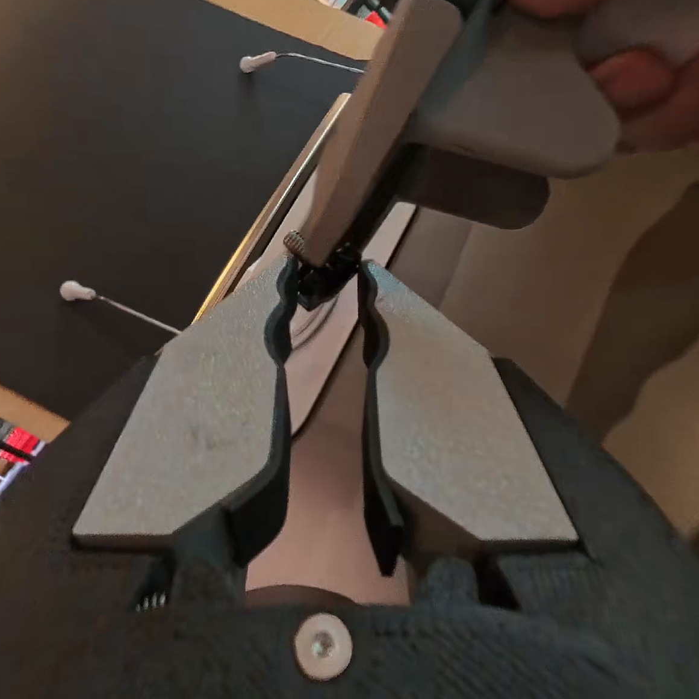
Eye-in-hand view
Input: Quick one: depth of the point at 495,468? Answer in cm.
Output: 7.6 centimeters
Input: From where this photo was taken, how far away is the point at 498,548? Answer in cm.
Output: 6.7 centimeters
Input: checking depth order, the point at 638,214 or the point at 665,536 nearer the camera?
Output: the point at 665,536
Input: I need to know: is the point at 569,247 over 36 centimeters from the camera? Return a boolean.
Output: false
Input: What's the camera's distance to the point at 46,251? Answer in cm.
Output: 25.5 centimeters
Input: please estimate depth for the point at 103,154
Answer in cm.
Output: 27.7 centimeters
